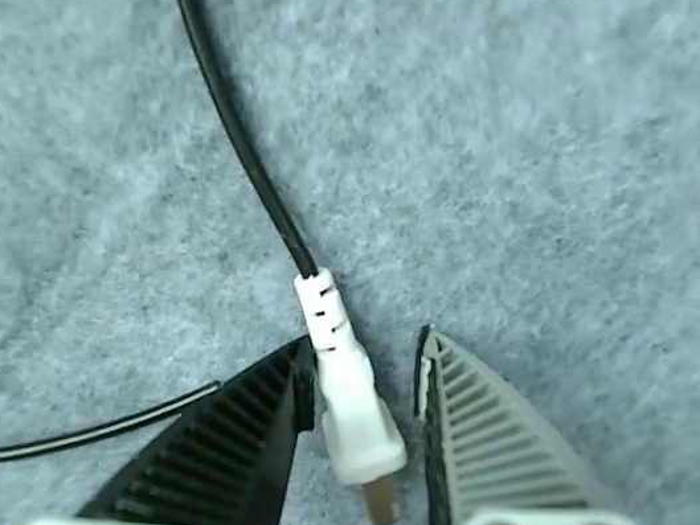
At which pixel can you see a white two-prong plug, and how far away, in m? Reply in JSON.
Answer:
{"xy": [348, 407], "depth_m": 0.119}

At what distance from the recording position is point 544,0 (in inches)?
3.90

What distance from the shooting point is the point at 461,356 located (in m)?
0.111

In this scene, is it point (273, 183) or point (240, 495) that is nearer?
point (240, 495)

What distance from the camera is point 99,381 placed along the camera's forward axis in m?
0.129

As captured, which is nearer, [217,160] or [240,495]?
[240,495]

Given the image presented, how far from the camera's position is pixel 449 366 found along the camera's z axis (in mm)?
110

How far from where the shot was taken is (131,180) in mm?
112

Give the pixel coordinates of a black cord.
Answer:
(238, 136)

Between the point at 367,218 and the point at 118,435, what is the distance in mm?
71

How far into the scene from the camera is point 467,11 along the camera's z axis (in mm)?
99

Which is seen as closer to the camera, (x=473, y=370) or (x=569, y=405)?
(x=473, y=370)

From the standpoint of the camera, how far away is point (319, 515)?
14.4 centimetres

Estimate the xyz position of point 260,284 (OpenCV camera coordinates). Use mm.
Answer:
(-18, 4, 119)

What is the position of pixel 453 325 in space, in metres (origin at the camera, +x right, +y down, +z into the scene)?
(0.021, 0.013, 0.123)

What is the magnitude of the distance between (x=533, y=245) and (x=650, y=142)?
27 mm

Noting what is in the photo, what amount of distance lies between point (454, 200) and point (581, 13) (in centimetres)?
3.7

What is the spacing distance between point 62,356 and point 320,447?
0.194 ft

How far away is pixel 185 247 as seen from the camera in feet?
0.382
